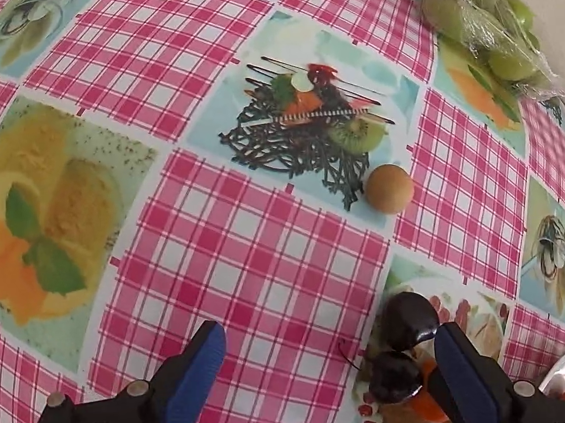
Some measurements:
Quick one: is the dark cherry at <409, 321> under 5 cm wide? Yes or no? Yes.
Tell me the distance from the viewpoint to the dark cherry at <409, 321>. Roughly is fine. 14 cm.
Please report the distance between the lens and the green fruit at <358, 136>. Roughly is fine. 17 cm.
